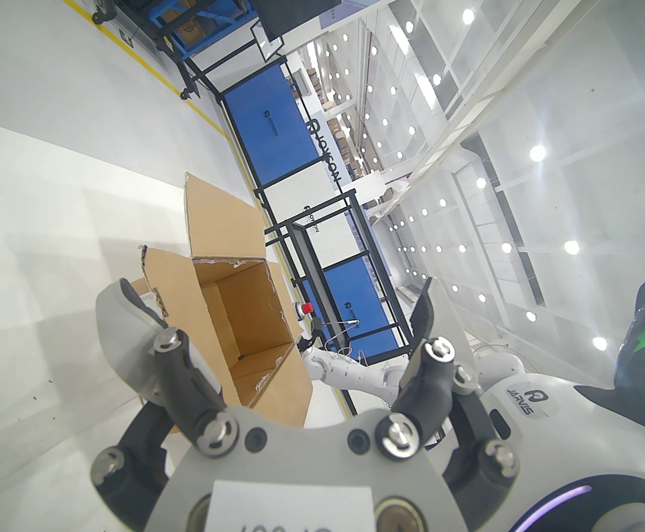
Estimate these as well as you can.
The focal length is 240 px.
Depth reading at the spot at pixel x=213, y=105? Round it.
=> Around 3.1 m.
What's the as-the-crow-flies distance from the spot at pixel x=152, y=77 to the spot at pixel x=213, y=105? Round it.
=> I'd say 1.3 m.
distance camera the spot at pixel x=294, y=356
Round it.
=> The depth is 0.6 m.
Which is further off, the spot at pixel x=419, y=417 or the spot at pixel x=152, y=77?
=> The spot at pixel x=152, y=77 is further away.
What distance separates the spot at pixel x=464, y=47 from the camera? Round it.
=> The spot at pixel x=464, y=47 sits about 3.5 m away.
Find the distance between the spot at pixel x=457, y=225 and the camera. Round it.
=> I'd say 5.3 m.
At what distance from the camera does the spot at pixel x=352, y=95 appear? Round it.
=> About 5.3 m from the camera.
